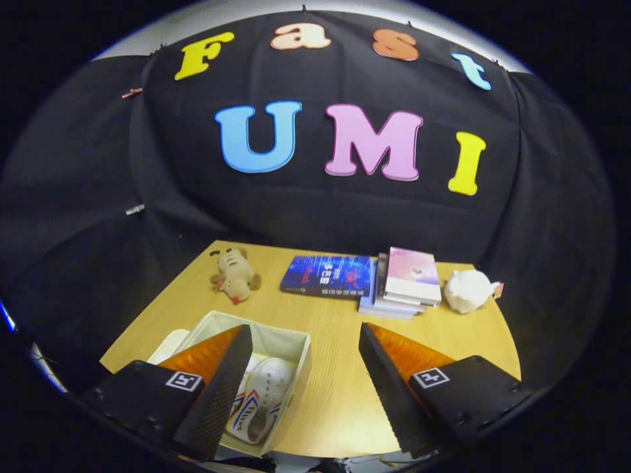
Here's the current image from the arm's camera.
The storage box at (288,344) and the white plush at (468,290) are 52.5 centimetres apart.
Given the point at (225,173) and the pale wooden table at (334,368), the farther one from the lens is the point at (225,173).
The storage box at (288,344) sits 32.3 centimetres from the camera.
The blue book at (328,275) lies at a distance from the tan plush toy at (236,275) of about 28.5 centimetres.
